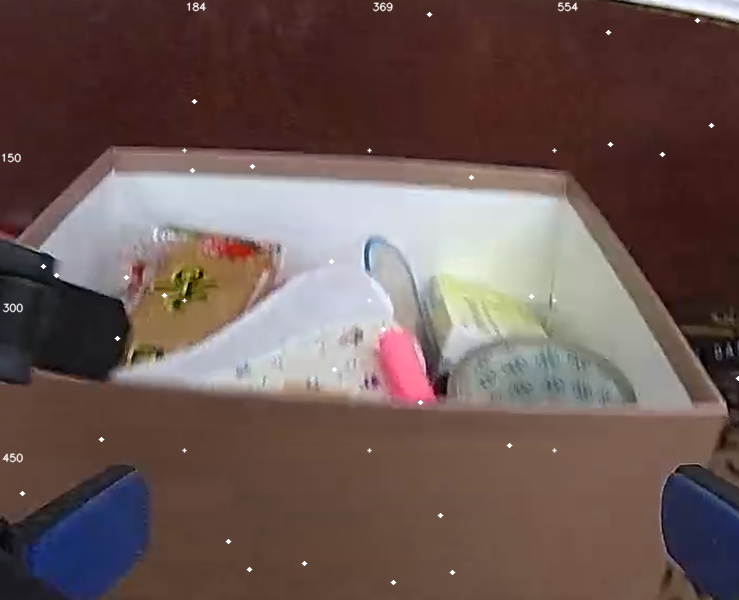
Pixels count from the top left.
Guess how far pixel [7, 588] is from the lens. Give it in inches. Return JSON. {"estimate_in": 2.8}
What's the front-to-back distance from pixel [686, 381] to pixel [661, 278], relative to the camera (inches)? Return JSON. {"estimate_in": 9.4}
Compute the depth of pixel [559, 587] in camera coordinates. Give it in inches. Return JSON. {"estimate_in": 12.1}
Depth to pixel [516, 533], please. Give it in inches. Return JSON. {"estimate_in": 11.4}
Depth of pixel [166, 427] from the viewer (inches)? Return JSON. {"estimate_in": 10.4}
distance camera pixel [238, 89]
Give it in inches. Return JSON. {"estimate_in": 19.0}
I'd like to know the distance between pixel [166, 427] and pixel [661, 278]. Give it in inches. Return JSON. {"estimate_in": 15.5}
